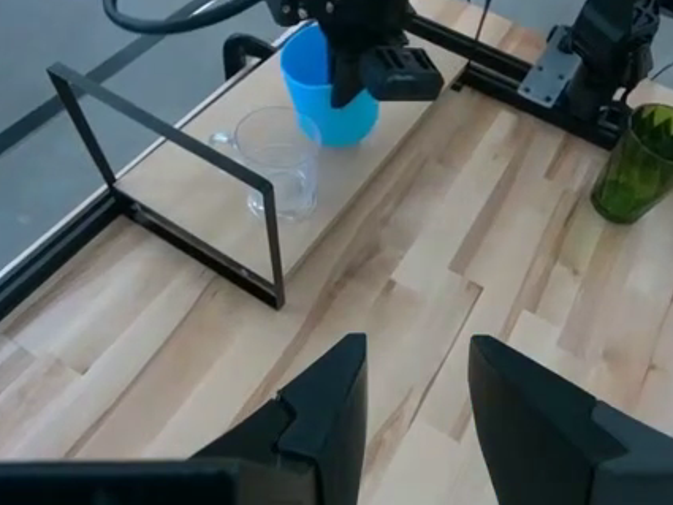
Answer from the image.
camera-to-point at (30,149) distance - 1790 mm
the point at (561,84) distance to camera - 663 mm
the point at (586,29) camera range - 567 mm
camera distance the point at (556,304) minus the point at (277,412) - 471 mm
